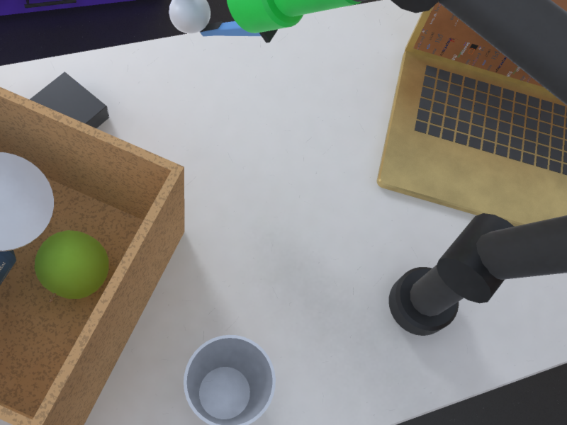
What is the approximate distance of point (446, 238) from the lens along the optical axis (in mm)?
790

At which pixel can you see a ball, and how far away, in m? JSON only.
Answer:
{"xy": [190, 15], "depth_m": 0.632}

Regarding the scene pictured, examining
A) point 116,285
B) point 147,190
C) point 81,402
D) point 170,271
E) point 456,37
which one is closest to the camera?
point 116,285

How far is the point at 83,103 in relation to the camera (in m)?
0.760

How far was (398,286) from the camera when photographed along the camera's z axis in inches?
28.34

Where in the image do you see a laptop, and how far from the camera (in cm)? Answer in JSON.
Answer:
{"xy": [473, 127], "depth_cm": 84.6}

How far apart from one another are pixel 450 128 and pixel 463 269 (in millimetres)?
329

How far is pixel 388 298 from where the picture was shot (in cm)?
74.7

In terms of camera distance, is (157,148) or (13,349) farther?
(157,148)

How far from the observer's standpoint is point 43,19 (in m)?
1.861

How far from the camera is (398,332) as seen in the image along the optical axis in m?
0.732

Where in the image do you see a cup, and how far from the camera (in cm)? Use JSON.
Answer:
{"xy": [229, 381], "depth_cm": 68.0}

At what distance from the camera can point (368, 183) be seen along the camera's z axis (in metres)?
0.805

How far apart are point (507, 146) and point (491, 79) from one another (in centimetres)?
10.8

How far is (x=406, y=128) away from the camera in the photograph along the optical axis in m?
0.832

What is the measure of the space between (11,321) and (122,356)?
0.408 ft

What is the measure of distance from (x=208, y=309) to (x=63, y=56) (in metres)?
0.388

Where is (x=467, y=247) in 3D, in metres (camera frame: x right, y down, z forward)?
(0.167, 0.032, 0.566)

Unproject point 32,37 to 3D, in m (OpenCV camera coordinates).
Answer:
(-0.739, -0.514, 1.831)

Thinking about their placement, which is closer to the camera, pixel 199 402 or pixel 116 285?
pixel 116 285
